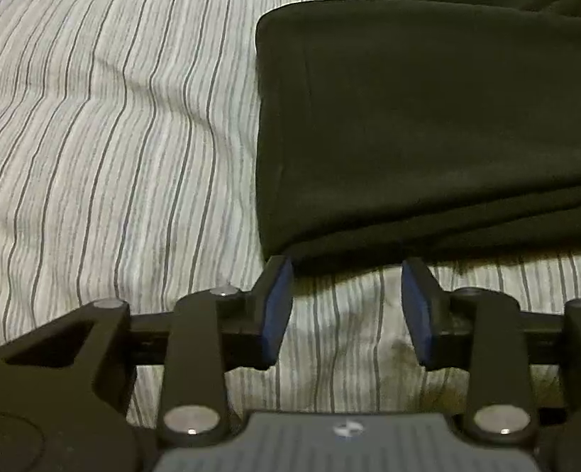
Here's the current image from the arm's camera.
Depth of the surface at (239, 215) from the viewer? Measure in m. 0.262 m
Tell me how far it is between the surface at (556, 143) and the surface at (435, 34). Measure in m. 0.101 m
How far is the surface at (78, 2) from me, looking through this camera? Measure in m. 0.380 m
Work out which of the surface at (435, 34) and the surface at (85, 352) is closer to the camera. the surface at (85, 352)
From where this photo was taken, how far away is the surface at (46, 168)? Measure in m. 0.286 m
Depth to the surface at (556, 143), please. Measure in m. 0.247 m
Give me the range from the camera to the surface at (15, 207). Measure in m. 0.273 m
